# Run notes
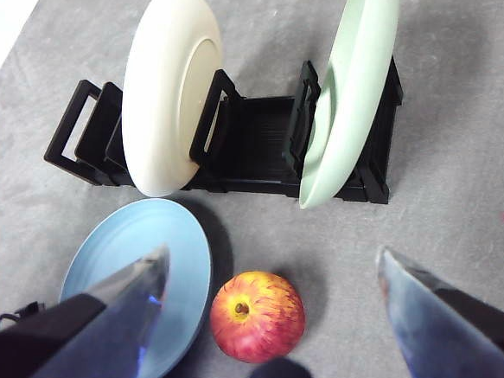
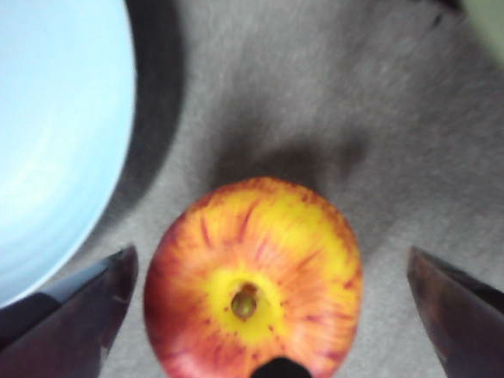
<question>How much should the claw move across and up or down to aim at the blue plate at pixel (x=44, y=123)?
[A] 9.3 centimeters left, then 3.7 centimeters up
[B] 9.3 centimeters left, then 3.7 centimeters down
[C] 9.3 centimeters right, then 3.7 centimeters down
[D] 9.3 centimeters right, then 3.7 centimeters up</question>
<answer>[A]</answer>
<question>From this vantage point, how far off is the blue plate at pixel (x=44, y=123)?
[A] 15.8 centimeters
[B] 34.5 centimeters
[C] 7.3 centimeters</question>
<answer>[A]</answer>
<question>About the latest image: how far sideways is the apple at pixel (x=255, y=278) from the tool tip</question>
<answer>0.5 centimeters left</answer>
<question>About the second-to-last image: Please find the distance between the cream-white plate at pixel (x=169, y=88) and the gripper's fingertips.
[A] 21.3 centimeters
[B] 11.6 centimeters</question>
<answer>[A]</answer>
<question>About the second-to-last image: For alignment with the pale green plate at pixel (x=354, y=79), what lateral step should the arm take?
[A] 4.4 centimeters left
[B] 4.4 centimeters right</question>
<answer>[B]</answer>
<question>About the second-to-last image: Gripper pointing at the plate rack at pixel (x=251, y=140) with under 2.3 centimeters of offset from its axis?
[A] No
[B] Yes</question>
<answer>[A]</answer>
